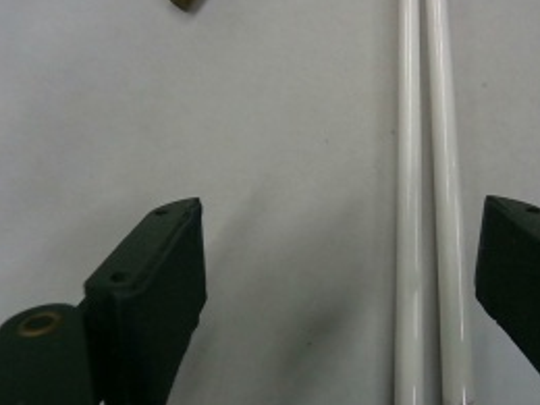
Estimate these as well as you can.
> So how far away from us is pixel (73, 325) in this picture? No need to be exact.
About 6 centimetres.
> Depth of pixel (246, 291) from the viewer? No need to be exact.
About 13 centimetres.
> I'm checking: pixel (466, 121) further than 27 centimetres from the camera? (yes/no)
No.
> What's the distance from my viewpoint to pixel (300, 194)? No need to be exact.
About 13 centimetres.
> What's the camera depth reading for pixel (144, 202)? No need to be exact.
About 13 centimetres.
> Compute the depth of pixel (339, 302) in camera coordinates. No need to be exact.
About 13 centimetres.
